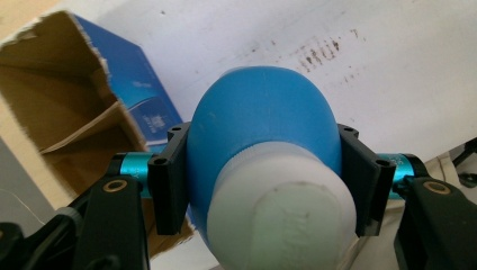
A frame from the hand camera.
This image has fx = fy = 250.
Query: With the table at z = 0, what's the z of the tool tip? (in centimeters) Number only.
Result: 28.4
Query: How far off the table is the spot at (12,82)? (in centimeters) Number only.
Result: 14.9
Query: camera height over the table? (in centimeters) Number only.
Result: 39.4
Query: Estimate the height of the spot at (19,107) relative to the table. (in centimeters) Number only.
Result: 15.9
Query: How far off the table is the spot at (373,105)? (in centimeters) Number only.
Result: 0.0
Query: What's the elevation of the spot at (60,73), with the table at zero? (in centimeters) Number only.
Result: 6.8
